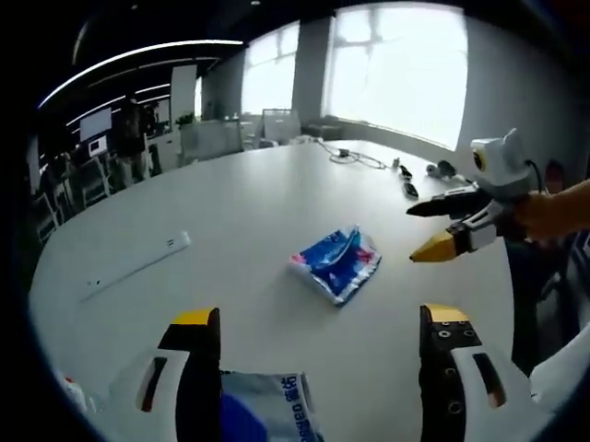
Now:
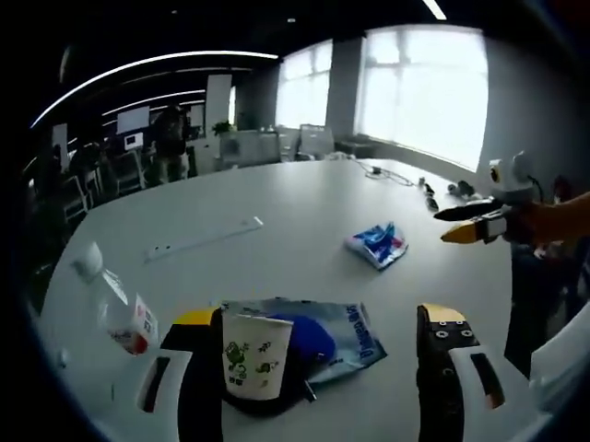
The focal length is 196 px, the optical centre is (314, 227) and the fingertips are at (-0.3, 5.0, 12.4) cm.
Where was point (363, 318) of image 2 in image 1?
[304, 398]
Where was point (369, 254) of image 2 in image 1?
[319, 285]
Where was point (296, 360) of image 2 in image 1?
out of view
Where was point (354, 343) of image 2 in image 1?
[293, 432]
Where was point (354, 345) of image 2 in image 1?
[293, 434]
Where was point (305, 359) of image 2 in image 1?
out of view
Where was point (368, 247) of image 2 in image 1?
[316, 275]
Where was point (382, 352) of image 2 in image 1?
out of view
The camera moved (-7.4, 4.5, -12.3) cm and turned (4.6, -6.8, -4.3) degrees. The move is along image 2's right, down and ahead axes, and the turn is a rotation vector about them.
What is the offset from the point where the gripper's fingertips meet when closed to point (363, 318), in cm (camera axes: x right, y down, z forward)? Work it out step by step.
Same point in image 1: (304, 398)
Lens distortion: too large to triangulate
Depth ≈ 23.9 cm
Right of the camera ≈ 6.6 cm
Down from the camera ≈ 12.3 cm
Offset = (right, down, depth) − fingertips = (6.6, 12.3, 23.9) − (-0.3, 5.0, 12.4) = (6.9, 7.3, 11.5) cm
If I closed now, would that point be between the fingertips? no
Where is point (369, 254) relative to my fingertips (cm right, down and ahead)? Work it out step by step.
Same point in image 1: (319, 285)
Lens distortion: small
Corrected for the turn = (319, 285) rotated by (-4.6, 6.8, 4.3) degrees = (338, 304)
Disparity in y = 304 − 254 = 50 px
Pixels from centre = 304 − 227 = 77 px
Depth = (focal length × move down − pixels from centre × move ahead) ÷ disparity = (196 × 4.5 − 77 × (-12.3)) ÷ 50 = (882 − (-947.1)) ÷ 50 = 1829.1 ÷ 50 = 36.6 cm
Right of the camera ≈ 10.5 cm
Down from the camera ≈ 5.3 cm
Offset = (right, down, depth) − fingertips = (10.5, 5.3, 36.6) − (-0.3, 5.0, 12.4) = (10.8, 0.3, 24.2) cm
If I closed now, would that point be between the fingertips? no
